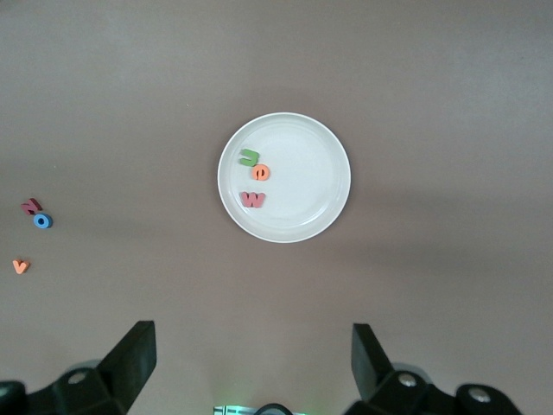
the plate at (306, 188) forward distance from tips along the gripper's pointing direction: 36.7cm
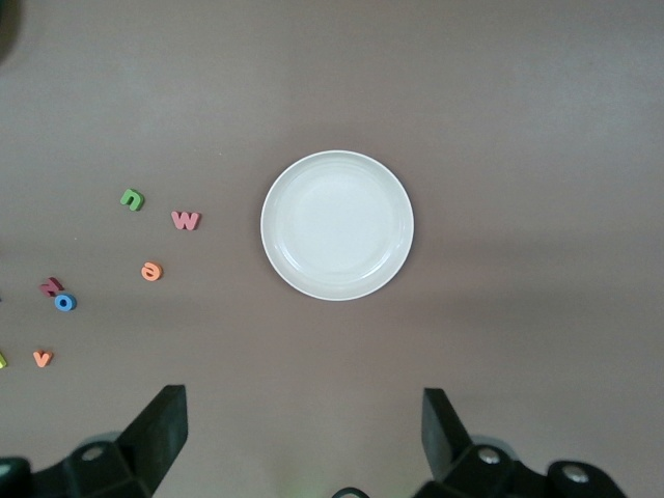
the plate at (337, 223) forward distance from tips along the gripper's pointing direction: 38.7cm
